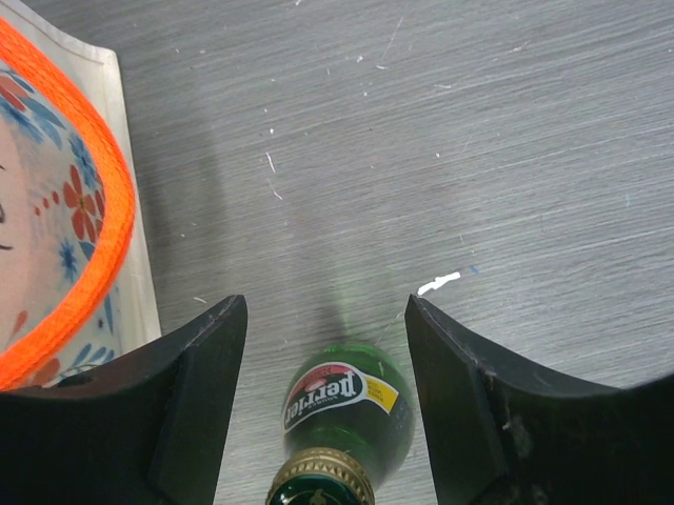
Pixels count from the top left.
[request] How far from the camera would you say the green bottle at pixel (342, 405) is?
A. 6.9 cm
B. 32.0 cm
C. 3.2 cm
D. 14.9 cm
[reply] D. 14.9 cm
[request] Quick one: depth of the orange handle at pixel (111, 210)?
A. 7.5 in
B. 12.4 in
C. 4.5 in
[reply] A. 7.5 in
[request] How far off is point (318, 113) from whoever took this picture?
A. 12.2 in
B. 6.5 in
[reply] A. 12.2 in
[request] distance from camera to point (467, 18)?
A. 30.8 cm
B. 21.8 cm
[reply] A. 30.8 cm
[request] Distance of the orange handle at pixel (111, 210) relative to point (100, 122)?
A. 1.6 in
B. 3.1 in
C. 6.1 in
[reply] A. 1.6 in
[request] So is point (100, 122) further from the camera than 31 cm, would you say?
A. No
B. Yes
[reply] A. No
